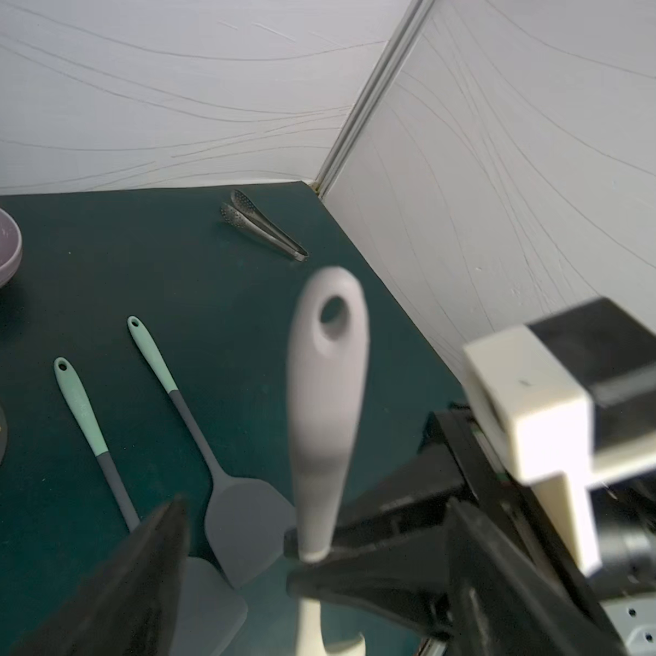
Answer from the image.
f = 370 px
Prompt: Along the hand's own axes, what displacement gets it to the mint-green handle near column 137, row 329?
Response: Left by 22.5 centimetres, down by 13.5 centimetres, forward by 34.7 centimetres.

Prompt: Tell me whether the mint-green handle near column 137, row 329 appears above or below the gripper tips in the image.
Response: Above.

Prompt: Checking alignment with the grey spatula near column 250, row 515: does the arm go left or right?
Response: Left.

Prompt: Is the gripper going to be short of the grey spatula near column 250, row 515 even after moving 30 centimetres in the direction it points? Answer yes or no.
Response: No.

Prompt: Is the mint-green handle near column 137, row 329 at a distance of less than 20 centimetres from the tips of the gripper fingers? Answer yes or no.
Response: No.

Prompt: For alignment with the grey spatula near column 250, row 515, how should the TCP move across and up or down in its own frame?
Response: Left by 7.0 centimetres, down by 27.1 centimetres.

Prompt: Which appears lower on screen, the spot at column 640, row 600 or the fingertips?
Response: The spot at column 640, row 600.

